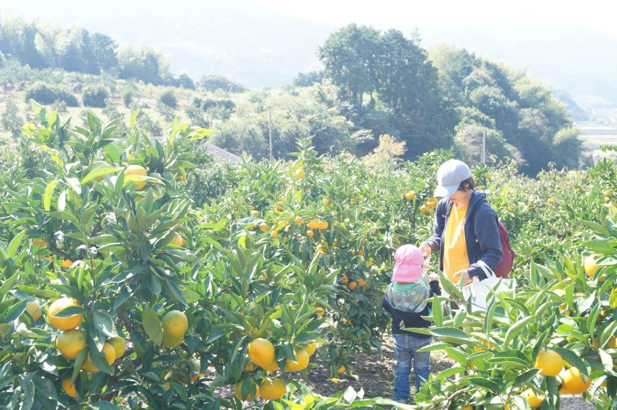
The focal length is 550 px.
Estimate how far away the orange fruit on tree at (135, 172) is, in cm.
173.7
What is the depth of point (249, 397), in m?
1.500
